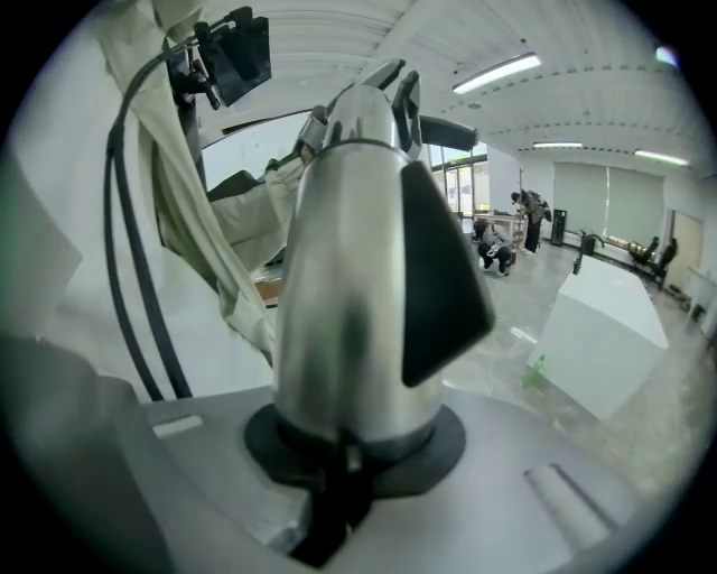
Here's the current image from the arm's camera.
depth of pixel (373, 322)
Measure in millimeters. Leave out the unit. 49
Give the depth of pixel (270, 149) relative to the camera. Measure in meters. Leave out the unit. 0.831
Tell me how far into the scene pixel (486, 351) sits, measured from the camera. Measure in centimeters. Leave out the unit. 100.9
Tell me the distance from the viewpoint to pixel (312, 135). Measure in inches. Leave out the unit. 5.2
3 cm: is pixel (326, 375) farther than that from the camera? Yep
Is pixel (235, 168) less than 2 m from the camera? Yep
